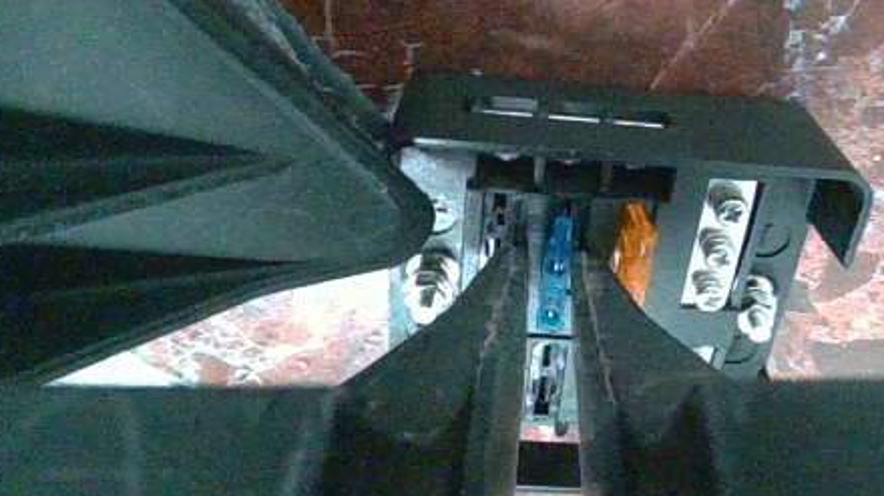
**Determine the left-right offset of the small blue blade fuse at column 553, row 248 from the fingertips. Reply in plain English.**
Roughly 0.6 centimetres right.

